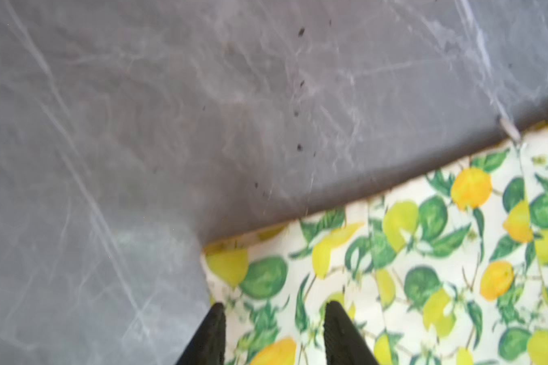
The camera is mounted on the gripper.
Q: The lemon skirt right of the gripper?
[1] Yes
[2] No
A: [1]
Q: Would a 10 cm advance of the TCP along its approach vector fall short of the lemon skirt?
[1] No
[2] Yes
A: [1]
